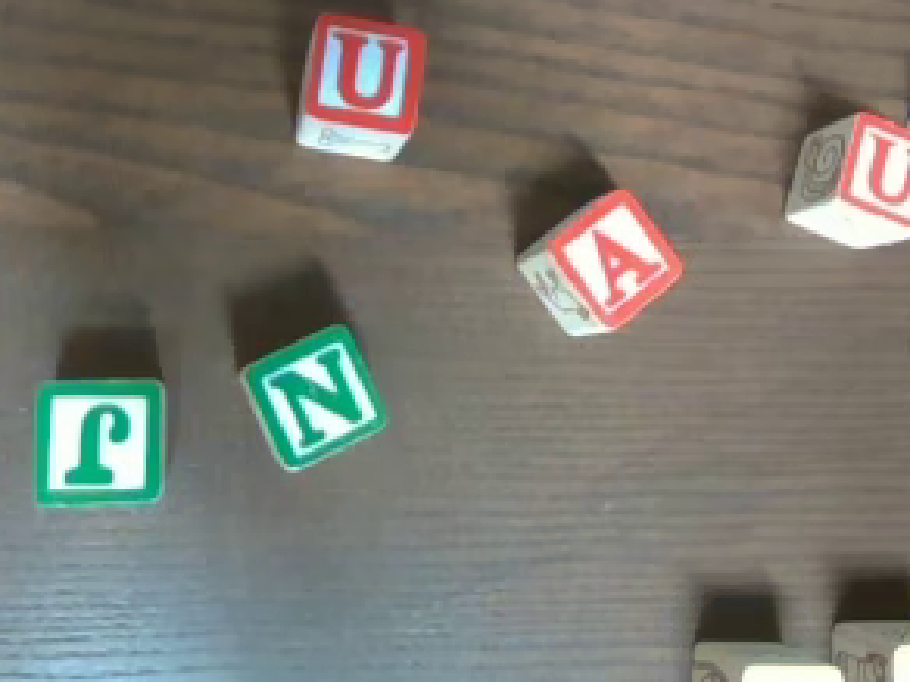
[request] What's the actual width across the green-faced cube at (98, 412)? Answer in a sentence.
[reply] It's about 1.2 in across.
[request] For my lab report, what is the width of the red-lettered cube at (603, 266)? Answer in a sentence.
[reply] It's about 1.5 in across.
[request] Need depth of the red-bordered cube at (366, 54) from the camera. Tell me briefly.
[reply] Approximately 10.8 in.
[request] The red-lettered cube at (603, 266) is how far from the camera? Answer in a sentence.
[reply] The camera is 11.0 in from the red-lettered cube at (603, 266).
